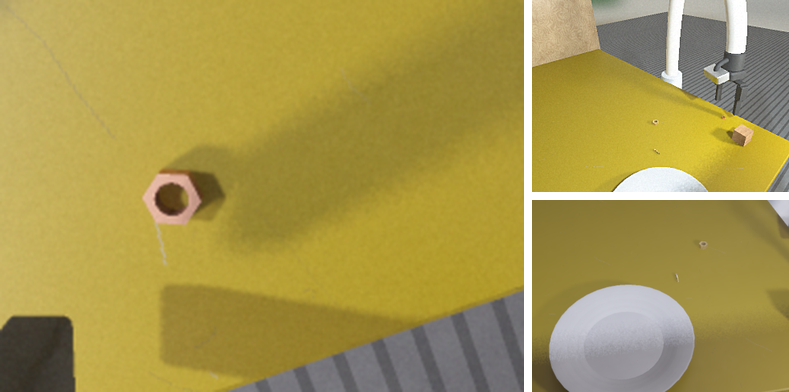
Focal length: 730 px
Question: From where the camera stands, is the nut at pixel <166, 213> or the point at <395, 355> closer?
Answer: the nut at pixel <166, 213>

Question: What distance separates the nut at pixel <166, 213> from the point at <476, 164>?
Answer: approx. 60 millimetres

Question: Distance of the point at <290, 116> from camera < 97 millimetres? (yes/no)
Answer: no

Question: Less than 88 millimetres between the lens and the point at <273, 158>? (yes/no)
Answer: no

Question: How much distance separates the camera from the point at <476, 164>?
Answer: approx. 140 millimetres

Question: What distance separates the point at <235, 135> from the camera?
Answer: approx. 140 millimetres

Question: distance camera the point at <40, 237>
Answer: approx. 146 millimetres

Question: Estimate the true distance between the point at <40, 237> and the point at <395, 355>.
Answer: approx. 873 millimetres

